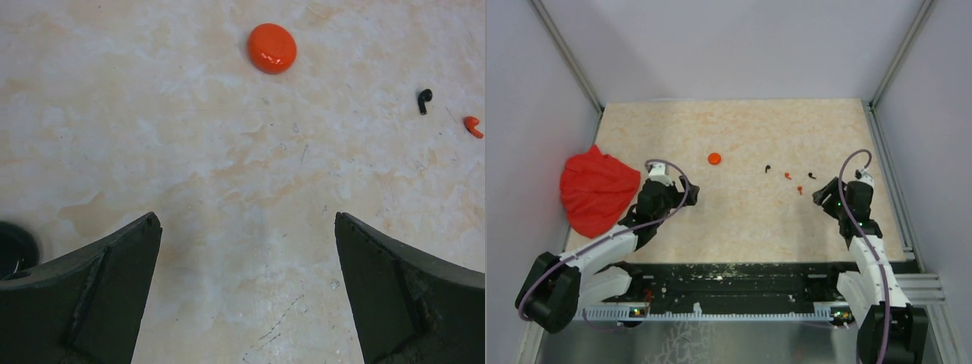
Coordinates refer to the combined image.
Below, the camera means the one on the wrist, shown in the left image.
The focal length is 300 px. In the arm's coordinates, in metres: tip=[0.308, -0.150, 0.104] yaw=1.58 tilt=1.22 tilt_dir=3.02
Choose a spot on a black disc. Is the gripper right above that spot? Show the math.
Black disc: pixel (12, 246)
Spot straight below the gripper: (212, 243)
Offset right in the picture ≈ -0.124 m
Offset up in the picture ≈ -0.010 m
Picture right, in the arm's axes = (cos(yaw), sin(yaw)) = (cos(1.58), sin(1.58)) = (-0.009, 1.000)
Picture up, in the arm's axes = (-sin(yaw), cos(yaw)) = (-1.000, -0.009)
Move = offset right * picture right + offset up * picture up = -0.124 * (-0.009, 1.000) + (-0.010) * (-1.000, -0.009) = (0.011, -0.124) m
New position = tip + move = (0.308, -0.150) + (0.011, -0.124) = (0.319, -0.274) m
Length of the move = sqrt(0.011^2 + (-0.124)^2) = 0.124 m
Lined up (within 0.02 m)? 0.124 >= 0.02, so no
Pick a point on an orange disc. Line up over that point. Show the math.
Orange disc: pixel (272, 49)
Spot straight below the gripper: (212, 243)
Offset right in the picture ≈ 0.045 m
Offset up in the picture ≈ 0.177 m
Picture right, in the arm's axes = (cos(yaw), sin(yaw)) = (cos(1.58), sin(1.58)) = (-0.009, 1.000)
Picture up, in the arm's axes = (-sin(yaw), cos(yaw)) = (-1.000, -0.009)
Move = offset right * picture right + offset up * picture up = 0.045 * (-0.009, 1.000) + 0.177 * (-1.000, -0.009) = (-0.177, 0.043) m
New position = tip + move = (0.308, -0.150) + (-0.177, 0.043) = (0.131, -0.107) m
Length of the move = sqrt((-0.177)^2 + 0.043^2) = 0.182 m
Lined up before the move (within 0.02 m)? 0.182 >= 0.02, so no
